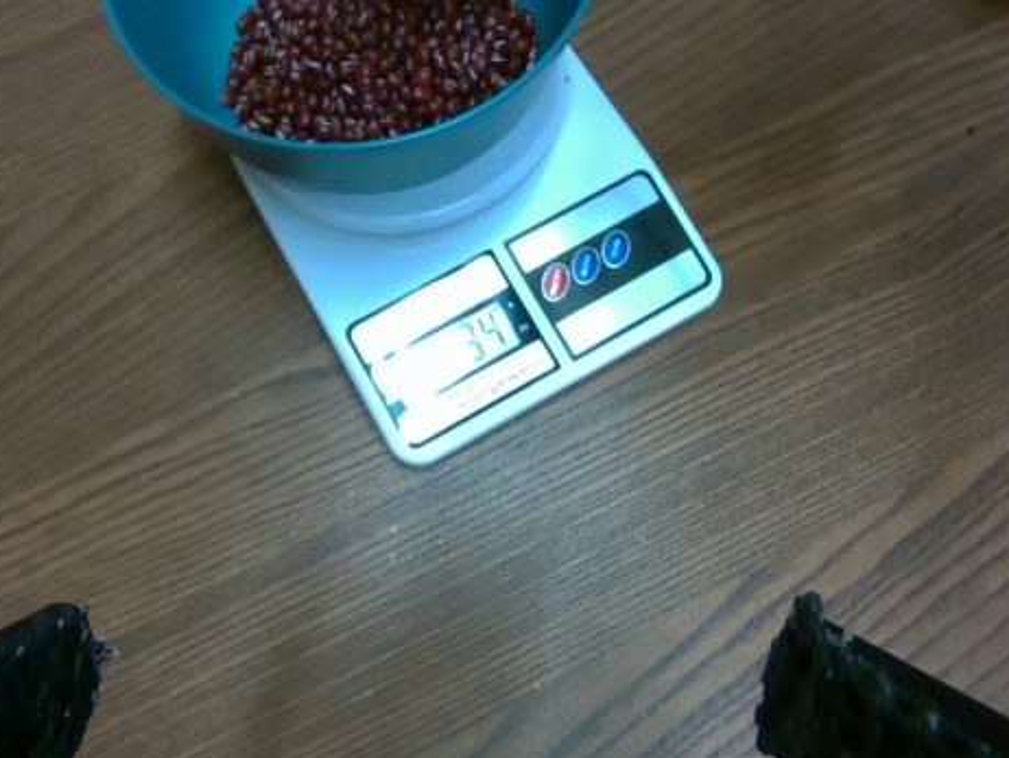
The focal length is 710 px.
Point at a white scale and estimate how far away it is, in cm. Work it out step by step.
Pixel: (490, 280)
Edges: (321, 320), (642, 145)
Size in pixels = sqrt((642 - 321)**2 + (320 - 145)**2) = 366 px
Physical size ~ 15.1 cm
Distance = focal length * physical size / size in pixels = 710 * 15.1 / 366 = 29.3 cm
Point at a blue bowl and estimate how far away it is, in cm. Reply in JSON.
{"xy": [173, 33], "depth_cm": 25.7}
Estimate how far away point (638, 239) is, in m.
0.288
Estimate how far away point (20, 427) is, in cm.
29.9
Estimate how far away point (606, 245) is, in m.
0.287
